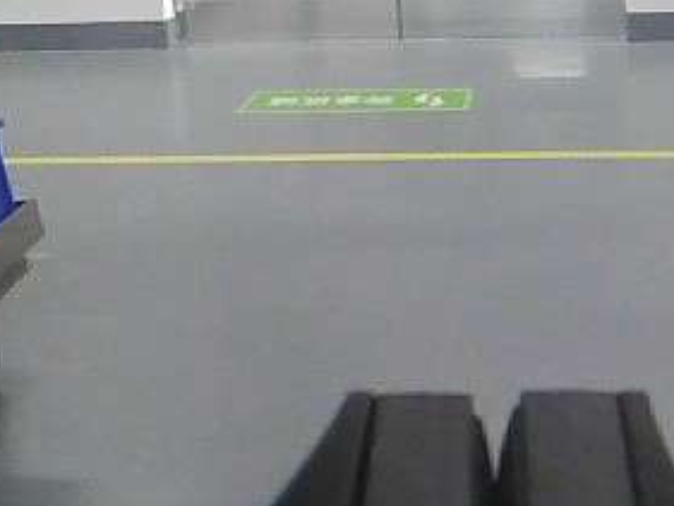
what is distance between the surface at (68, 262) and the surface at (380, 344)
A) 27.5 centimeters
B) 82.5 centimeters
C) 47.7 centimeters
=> B
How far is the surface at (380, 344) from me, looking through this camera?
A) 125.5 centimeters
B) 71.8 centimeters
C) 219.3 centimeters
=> C
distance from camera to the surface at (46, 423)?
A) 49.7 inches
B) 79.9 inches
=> B
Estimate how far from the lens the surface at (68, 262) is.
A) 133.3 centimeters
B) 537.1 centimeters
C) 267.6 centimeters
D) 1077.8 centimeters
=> C
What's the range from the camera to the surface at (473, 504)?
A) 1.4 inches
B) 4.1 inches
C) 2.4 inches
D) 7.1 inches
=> B
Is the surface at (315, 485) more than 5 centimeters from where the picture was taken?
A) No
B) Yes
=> B
